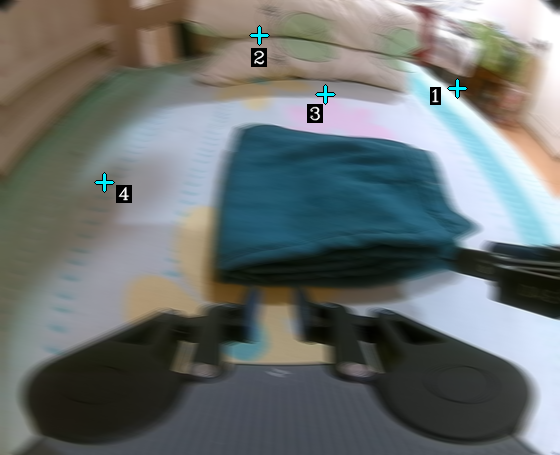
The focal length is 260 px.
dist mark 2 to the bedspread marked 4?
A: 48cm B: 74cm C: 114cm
A

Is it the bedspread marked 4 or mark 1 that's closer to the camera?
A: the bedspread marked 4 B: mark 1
A

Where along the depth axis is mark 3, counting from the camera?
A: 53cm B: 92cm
A

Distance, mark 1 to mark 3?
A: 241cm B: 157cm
B

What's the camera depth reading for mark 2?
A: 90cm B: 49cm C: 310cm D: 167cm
B

